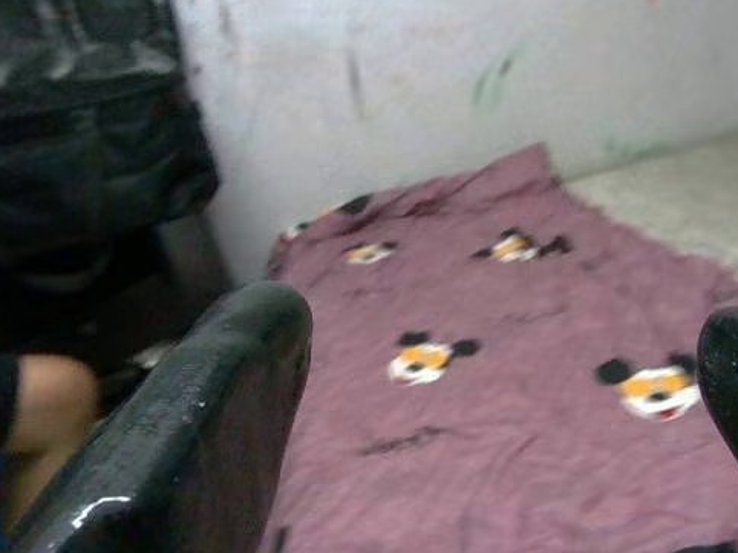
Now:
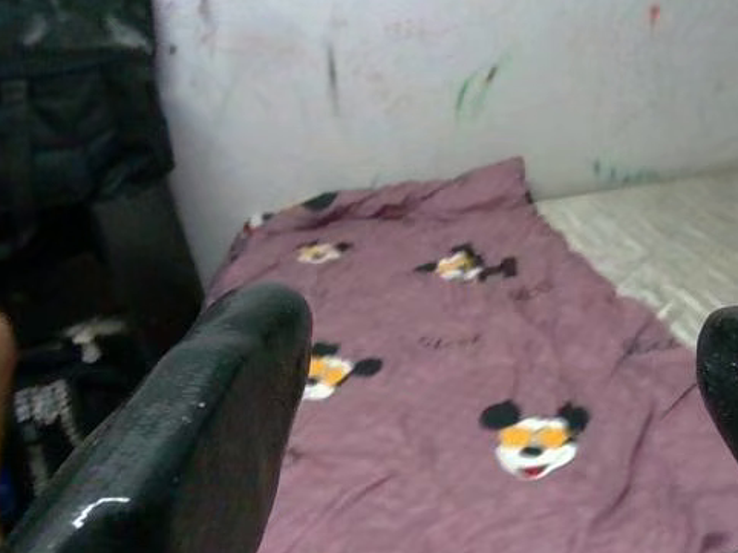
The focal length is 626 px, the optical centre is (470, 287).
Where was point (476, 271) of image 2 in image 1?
[534, 251]
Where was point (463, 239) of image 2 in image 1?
[509, 224]
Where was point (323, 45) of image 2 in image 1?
[344, 52]
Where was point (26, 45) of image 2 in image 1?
[55, 79]
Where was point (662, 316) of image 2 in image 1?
[726, 269]
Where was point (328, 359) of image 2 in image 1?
[422, 346]
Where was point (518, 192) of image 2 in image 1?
[546, 176]
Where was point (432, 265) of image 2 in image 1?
[486, 251]
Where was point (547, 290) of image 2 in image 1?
[608, 259]
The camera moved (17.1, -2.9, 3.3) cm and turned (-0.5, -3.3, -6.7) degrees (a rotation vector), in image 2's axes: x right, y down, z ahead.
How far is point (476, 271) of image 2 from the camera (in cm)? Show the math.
Match in image 1: (534, 251)
Lens distortion: small
Without the rotation = (534, 251) rotated by (0.5, 3.3, 6.7) degrees = (575, 255)
Shift in x = 575 - 476 = 99 px
Pixels from centre = 575 - 470 = 105 px
Depth = (focal length * move right - pixels from centre * move ahead) / shift = (626 * 17.1 - 105 * 3.3) / 99 = (10704.6 - 346.5) / 99 = 10358.1 / 99 = 104.6 cm
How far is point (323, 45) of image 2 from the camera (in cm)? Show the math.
Match in image 1: (344, 52)
Lens distortion: small
Without the rotation = (344, 52) rotated by (0.5, 3.3, 6.7) degrees = (409, 37)
Shift in x = 409 - 323 = 86 px
Pixels from centre = 409 - 470 = -61 px
Depth = (focal length * move right - pixels from centre * move ahead) / shift = (626 * 17.1 - (-61) * 3.3) / 86 = (10704.6 - (-201.3)) / 86 = 10905.9 / 86 = 126.8 cm
